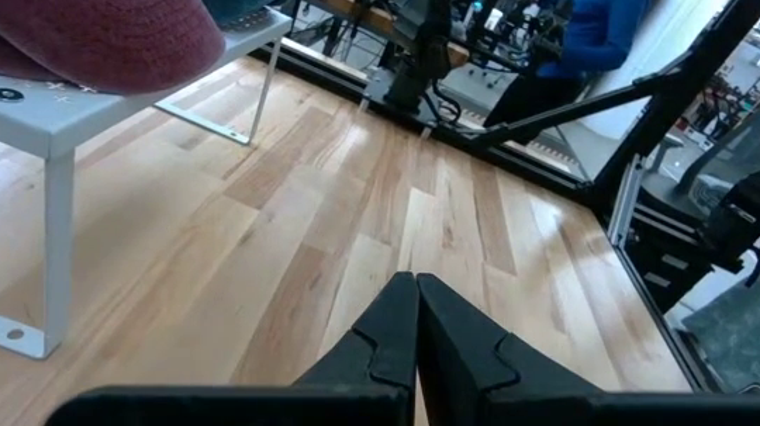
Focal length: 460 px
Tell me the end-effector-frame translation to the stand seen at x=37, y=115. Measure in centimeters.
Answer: 13.1 cm to the left, then 3.7 cm up, then 6.8 cm forward.
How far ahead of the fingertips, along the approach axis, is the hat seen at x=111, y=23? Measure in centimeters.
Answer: About 10.5 cm.
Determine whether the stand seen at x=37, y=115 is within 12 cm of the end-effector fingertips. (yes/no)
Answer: No.
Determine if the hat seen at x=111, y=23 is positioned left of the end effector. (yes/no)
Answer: Yes.
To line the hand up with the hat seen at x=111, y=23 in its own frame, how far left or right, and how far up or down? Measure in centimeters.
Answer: 11.8 cm to the left, then 7.0 cm up.
